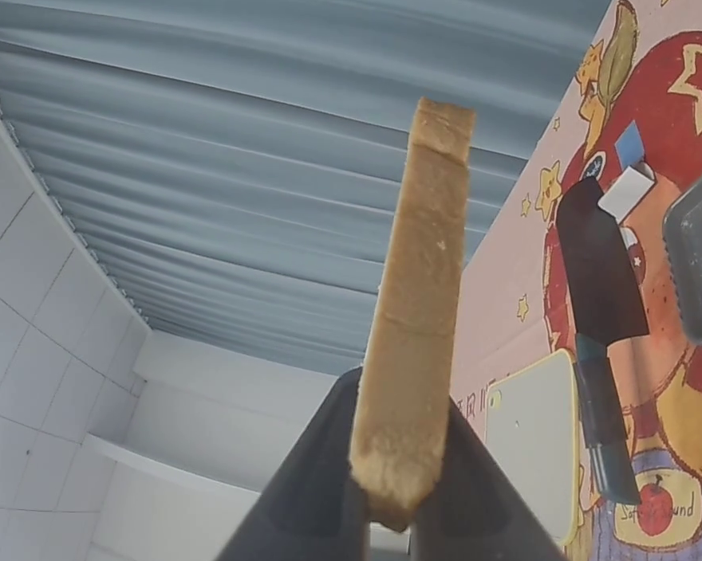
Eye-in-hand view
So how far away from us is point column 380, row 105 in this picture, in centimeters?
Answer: 111.8
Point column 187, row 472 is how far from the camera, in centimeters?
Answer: 315.3
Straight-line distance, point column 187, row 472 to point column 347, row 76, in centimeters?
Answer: 320.3
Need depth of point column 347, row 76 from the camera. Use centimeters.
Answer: 108.7
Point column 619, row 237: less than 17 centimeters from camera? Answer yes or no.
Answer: No
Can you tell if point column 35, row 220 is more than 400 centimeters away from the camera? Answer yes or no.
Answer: No
